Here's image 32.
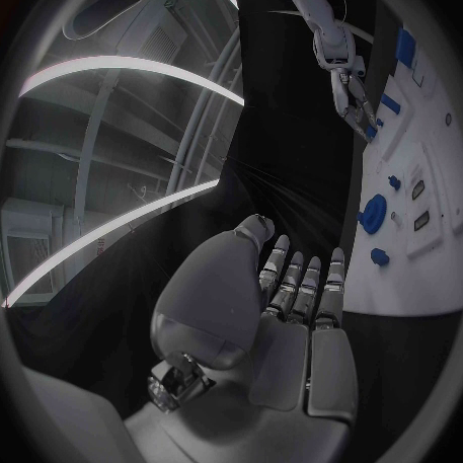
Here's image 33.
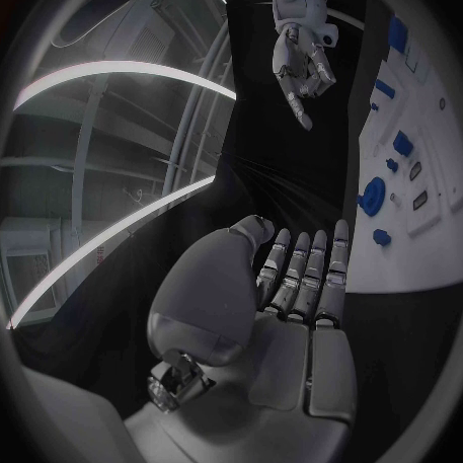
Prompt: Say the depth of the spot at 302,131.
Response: 1111 mm from the camera.

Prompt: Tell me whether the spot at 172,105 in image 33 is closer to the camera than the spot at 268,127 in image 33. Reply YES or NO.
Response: NO

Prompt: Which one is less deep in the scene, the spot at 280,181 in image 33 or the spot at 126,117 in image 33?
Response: The spot at 280,181 in image 33, I think.

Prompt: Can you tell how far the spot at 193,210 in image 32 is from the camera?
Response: It's 1203 mm away.

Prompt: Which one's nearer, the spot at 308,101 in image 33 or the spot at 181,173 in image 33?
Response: The spot at 308,101 in image 33, by the look of it.

